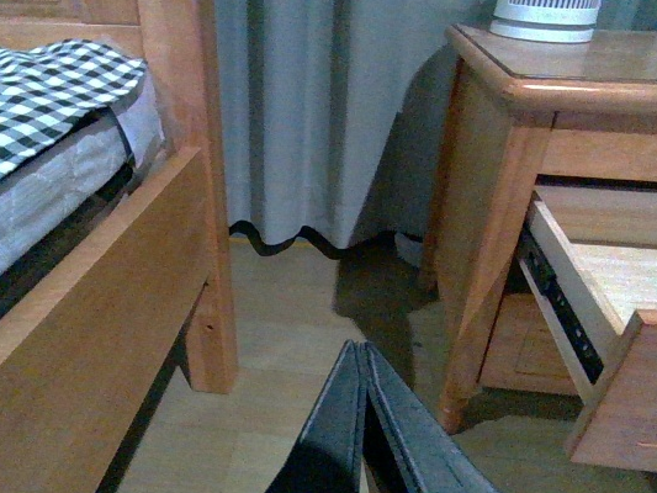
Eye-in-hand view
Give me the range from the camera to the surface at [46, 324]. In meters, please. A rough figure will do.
Roughly 0.27 meters.

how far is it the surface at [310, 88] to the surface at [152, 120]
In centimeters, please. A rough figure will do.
Roughly 51 centimeters.

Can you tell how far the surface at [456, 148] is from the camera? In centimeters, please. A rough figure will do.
Roughly 70 centimeters.

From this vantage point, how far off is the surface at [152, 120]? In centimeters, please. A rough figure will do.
Roughly 45 centimeters.

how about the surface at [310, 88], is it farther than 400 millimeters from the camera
Yep.

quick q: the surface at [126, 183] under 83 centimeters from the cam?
Yep.

